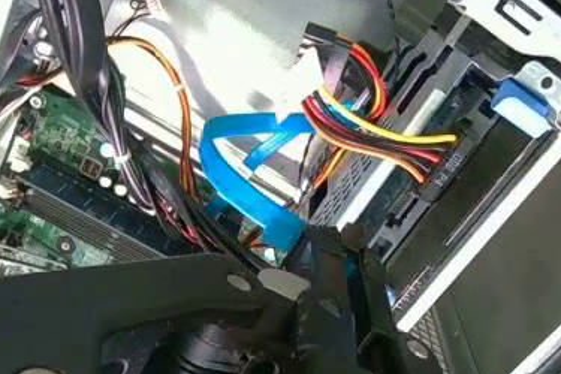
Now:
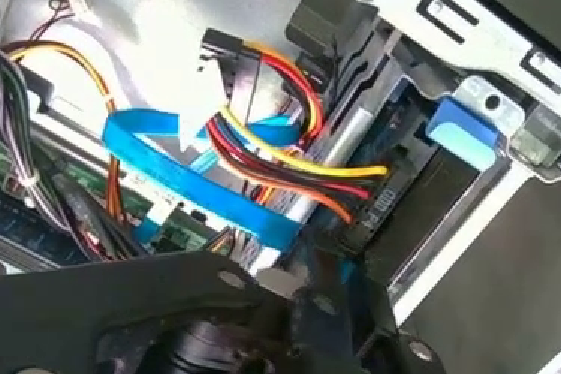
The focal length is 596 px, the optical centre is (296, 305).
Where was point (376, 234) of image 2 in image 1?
[443, 191]
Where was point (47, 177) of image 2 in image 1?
[135, 156]
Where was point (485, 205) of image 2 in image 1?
[536, 168]
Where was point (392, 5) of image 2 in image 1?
[476, 5]
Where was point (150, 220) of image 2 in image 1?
[219, 198]
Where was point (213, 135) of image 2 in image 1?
[309, 109]
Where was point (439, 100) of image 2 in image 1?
[502, 82]
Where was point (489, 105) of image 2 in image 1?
[544, 85]
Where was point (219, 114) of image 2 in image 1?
[316, 92]
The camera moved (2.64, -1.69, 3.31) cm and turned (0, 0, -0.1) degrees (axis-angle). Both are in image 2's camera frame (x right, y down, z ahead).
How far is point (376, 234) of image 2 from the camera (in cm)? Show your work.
In image 1: (443, 191)
Lens distortion: small
Corrected for the turn = (443, 191) rotated by (0, 0, 0.1) degrees = (443, 191)
Shift in x = 443 - 376 = 67 px
Pixels from centre = 443 - 296 = 147 px
Depth = (focal length · move right - pixels from centre · move ahead) / shift = (596 · 2.64 - 147 · 3.31) / 67 = (1573.44 - 486.57) / 67 = 1086.87 / 67 = 16.2 cm
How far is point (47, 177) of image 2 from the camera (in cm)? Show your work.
In image 1: (135, 156)
Lens distortion: small
Corrected for the turn = (135, 156) rotated by (0, 0, 0.1) degrees = (135, 156)
Shift in x = 135 - 47 = 88 px
Pixels from centre = 135 - 296 = -161 px
Depth = (focal length · move right - pixels from centre · move ahead) / shift = (596 · 2.64 - (-161) · 3.31) / 88 = (1573.44 - (-532.91)) / 88 = 2106.35 / 88 = 23.9 cm
